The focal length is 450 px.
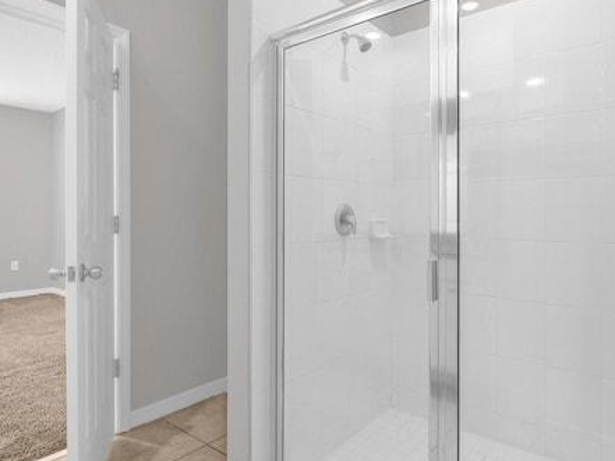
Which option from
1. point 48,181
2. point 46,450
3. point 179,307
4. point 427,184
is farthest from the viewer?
point 48,181

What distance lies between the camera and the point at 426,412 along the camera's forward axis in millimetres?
1494

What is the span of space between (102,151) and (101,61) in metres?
0.38

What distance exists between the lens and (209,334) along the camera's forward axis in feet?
9.10

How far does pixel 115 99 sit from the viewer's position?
2.24m

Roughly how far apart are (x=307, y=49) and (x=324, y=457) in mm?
1589

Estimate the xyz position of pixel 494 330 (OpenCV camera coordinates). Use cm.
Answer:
(71, 38, 170)

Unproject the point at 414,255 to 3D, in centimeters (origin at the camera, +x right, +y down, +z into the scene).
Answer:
(37, 8, 154)

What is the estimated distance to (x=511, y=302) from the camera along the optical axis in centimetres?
175

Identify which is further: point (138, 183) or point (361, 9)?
point (138, 183)

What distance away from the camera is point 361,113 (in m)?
1.68

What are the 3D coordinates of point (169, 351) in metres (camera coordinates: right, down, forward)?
(-0.76, 0.67, 2.55)

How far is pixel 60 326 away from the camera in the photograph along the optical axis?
4.47m

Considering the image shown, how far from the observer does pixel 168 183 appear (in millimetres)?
2515

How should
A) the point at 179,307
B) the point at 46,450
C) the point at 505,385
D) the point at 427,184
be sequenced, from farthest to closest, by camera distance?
the point at 179,307 → the point at 46,450 → the point at 505,385 → the point at 427,184

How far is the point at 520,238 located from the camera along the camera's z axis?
1.77m

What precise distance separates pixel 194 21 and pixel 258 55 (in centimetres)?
108

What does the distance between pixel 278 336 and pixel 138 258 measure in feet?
3.23

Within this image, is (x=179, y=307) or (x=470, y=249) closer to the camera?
(x=470, y=249)

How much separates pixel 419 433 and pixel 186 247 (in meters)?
1.65

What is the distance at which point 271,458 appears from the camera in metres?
1.85

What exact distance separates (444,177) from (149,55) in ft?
5.80

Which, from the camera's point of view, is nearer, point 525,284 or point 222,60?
point 525,284
